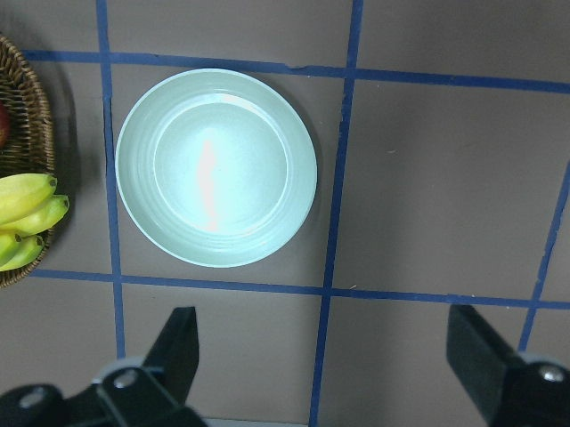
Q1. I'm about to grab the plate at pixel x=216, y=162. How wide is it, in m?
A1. It's about 0.197 meters across.

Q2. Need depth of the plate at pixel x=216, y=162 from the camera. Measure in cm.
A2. Approximately 42.3 centimeters.

